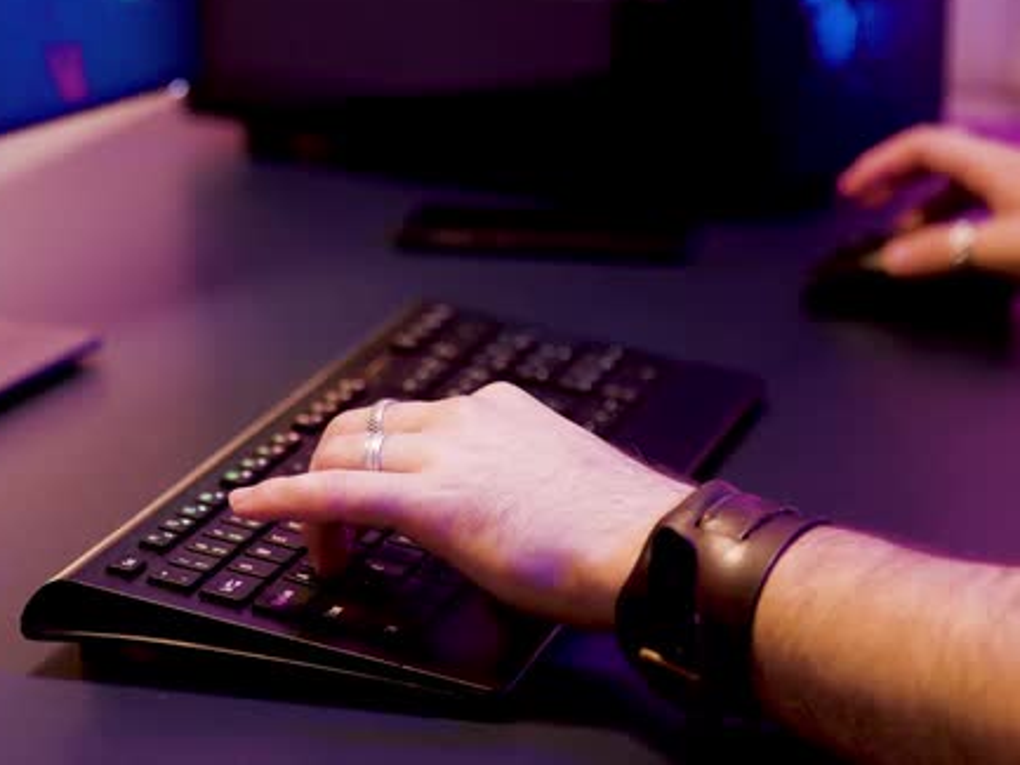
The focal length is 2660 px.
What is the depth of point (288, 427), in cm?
96.8
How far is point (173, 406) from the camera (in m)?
1.06
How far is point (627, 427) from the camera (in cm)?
99.1
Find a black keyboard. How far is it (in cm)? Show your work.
Location: (389, 573)
Edges: (29, 636), (743, 375)
Span in pixels = √((743 - 29)² + (636 - 375)²) = 760 px
True span ≈ 25.0 cm
Distance = focal length · true span / span in pixels = 2660 · 25.0 / 760 = 87.5 cm
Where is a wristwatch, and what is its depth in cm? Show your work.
Location: (705, 596)
Edges: (672, 697), (736, 488)
Span in pixels = √((736 - 672)² + (697 - 488)²) = 219 px
True span ≈ 6.8 cm
Distance = focal length · true span / span in pixels = 2660 · 6.8 / 219 = 82.6 cm
